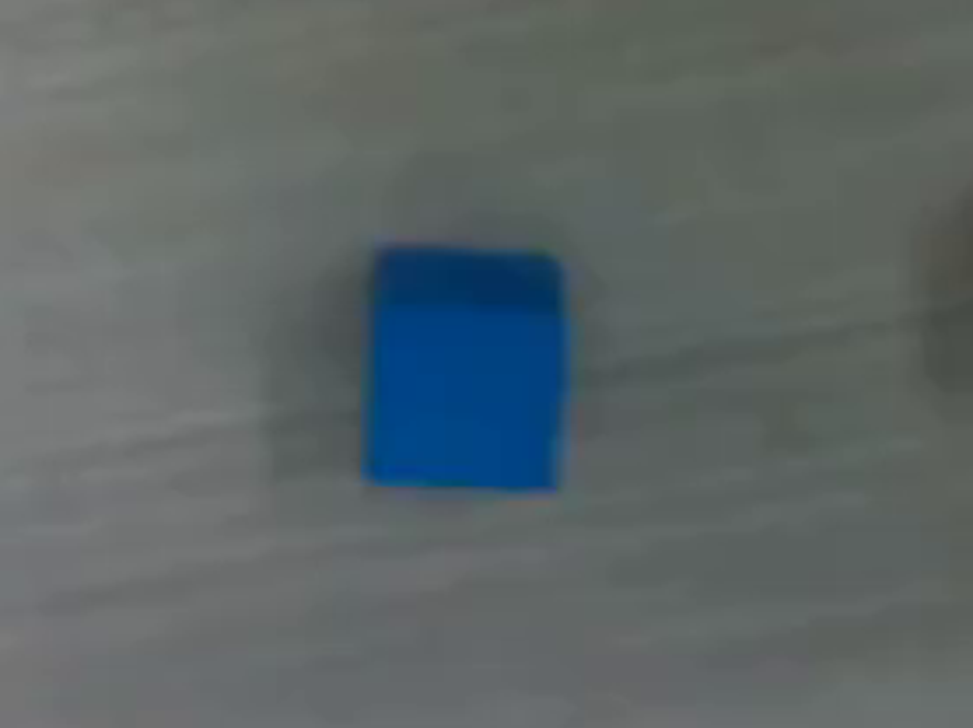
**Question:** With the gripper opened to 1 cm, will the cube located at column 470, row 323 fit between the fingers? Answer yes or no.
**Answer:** No

